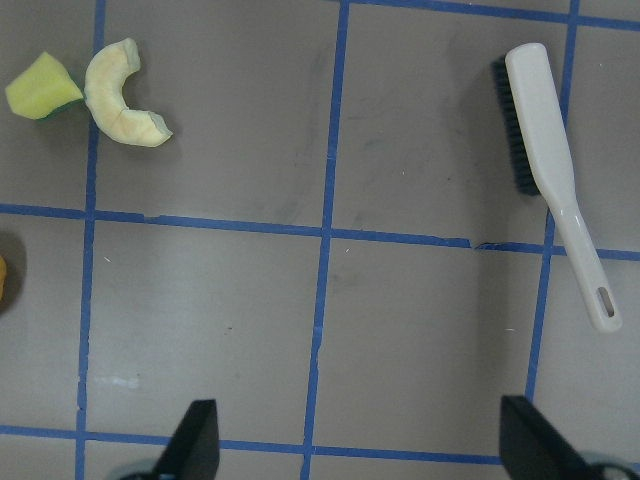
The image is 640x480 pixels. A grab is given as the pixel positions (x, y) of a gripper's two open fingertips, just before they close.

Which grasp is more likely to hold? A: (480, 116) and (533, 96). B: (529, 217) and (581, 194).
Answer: B

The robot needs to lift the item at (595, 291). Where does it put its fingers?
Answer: [[525, 217], [581, 171]]

